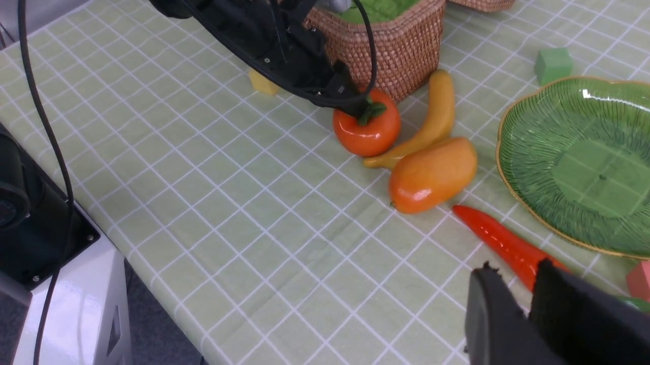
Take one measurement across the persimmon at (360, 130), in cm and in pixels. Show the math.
Actual size ≈ 8.0 cm
Edges: (339, 142), (398, 110)
Apparent size = √((398 − 339)² + (142 − 110)²) = 67 px
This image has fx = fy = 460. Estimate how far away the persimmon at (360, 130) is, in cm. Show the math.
Depth = focal length × actual size ÷ apparent size = 460 × 8.0 ÷ 67 = 54.9 cm
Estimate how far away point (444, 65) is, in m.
0.68
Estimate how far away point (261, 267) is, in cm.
51.8
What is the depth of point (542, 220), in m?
0.48
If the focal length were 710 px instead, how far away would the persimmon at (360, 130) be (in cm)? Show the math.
Depth = focal length × actual size ÷ apparent size = 710 × 8.0 ÷ 67 = 84.8 cm
